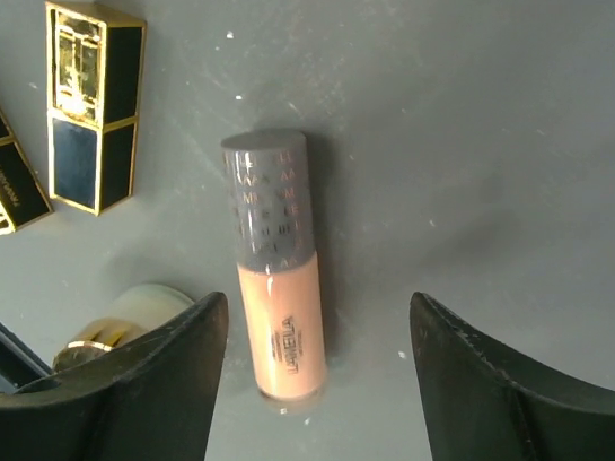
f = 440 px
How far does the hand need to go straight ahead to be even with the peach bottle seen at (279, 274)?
Estimated 0.6 in.
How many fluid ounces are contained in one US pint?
One US pint contains 16 US fluid ounces.
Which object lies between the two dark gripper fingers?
A dark-capped peach tube
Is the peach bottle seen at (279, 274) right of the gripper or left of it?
Left, judging by the image.
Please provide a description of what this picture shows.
Two dark gripper fingers are positioned over a grey surface holding a peach tube with a dark cap, with black and gold box-shaped items and a round gold-topped item to the left.
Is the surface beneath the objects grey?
Yes, it is grey.
